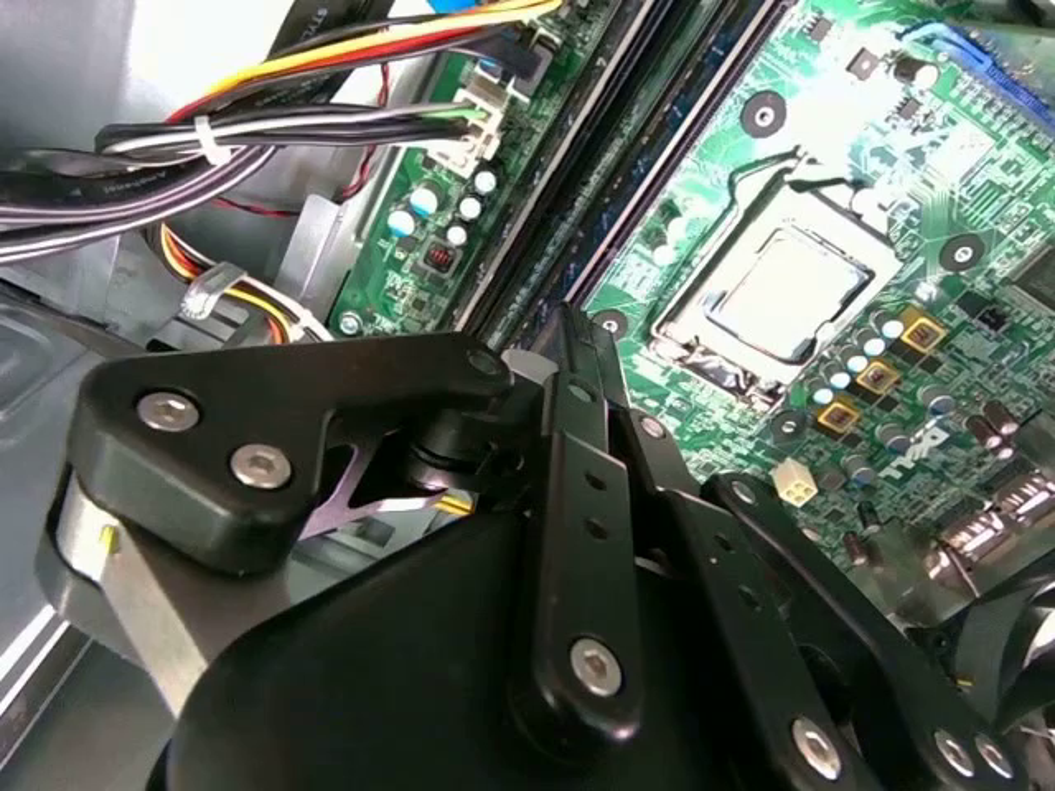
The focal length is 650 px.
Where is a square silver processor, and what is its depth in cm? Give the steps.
Location: (793, 264)
Endpoints: (737, 366), (838, 186)
Apparent size = sqrt((838 - 737)**2 + (366 - 186)**2) = 206 px
Physical size ~ 6.0 cm
Distance from the camera = focal length * physical size / apparent size = 650 * 6.0 / 206 = 18.9 cm
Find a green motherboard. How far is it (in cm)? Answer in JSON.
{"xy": [826, 304], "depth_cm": 19.8}
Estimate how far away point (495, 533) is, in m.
0.08
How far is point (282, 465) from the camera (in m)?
0.07
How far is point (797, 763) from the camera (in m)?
0.06
